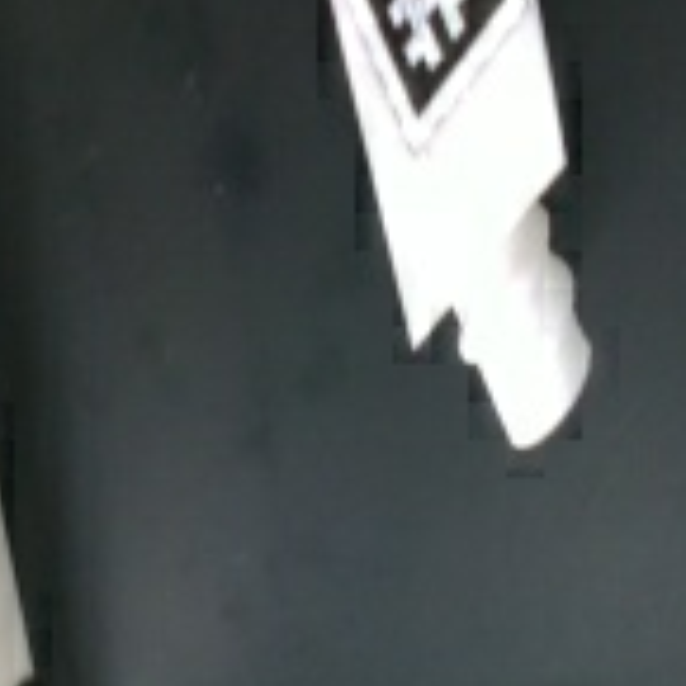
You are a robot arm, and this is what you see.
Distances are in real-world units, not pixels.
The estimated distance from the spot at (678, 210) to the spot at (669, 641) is 0.065 metres.
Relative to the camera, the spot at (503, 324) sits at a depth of 0.153 metres.
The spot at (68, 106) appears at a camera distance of 0.180 metres.
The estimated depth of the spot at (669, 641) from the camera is 0.197 metres.
